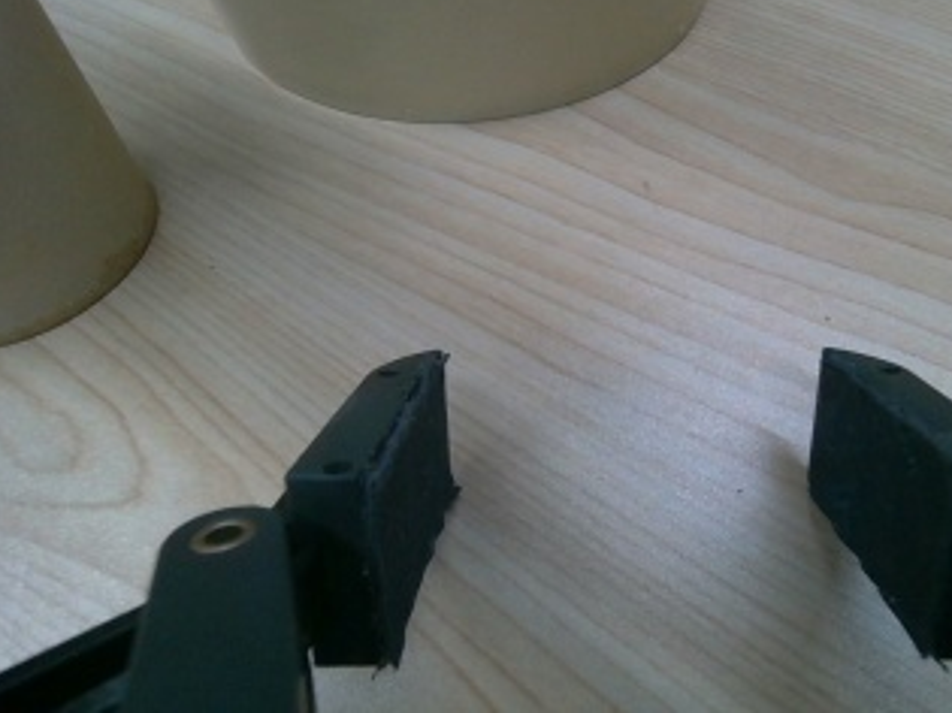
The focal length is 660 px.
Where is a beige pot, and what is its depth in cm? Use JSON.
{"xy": [415, 55], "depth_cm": 13.6}
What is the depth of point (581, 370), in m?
0.118
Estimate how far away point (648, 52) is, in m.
0.157
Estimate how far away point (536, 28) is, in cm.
13.5
